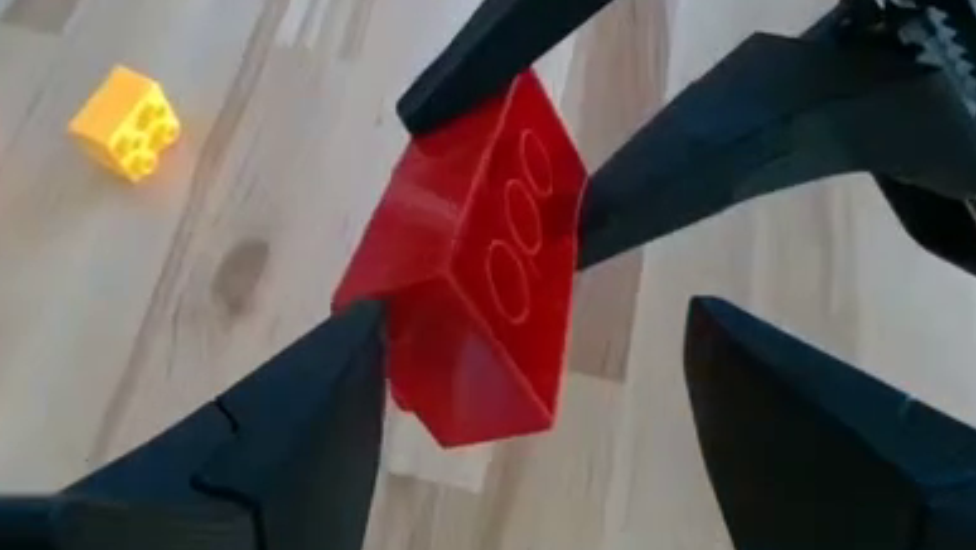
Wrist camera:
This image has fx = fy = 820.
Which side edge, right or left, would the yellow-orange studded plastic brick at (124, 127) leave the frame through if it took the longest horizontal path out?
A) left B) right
B)
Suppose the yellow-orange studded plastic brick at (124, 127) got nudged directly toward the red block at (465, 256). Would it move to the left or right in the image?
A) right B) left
A)
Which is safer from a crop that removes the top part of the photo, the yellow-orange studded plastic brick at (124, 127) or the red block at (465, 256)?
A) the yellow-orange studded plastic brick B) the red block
B)
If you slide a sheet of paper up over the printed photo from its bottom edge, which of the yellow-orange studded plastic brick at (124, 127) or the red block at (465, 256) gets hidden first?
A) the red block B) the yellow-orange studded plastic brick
A)
